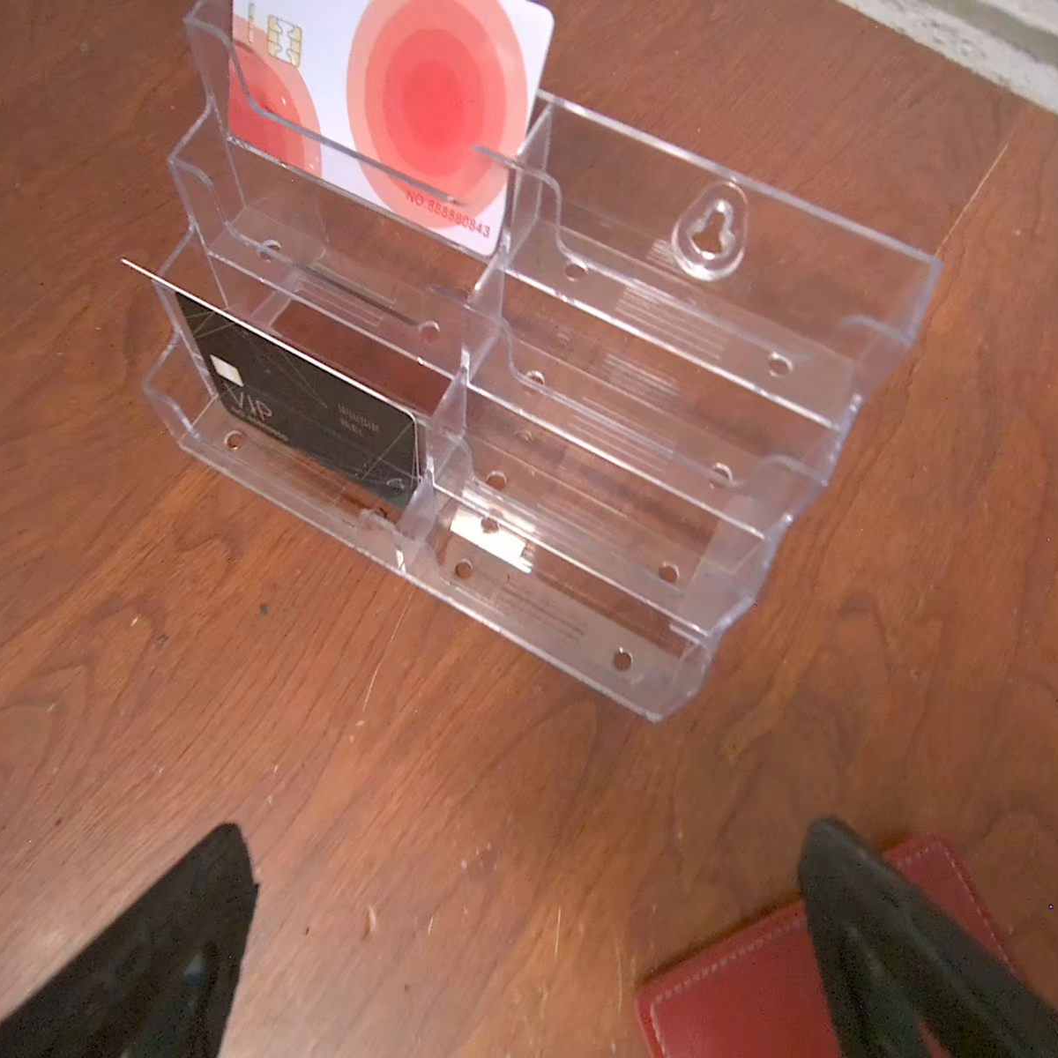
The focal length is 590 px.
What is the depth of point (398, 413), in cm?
17.3
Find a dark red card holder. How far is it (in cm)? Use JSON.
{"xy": [748, 988], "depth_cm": 16.5}
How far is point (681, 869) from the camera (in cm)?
18.1
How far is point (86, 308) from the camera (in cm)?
24.7
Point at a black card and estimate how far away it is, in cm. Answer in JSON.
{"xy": [309, 411], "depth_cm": 19.7}
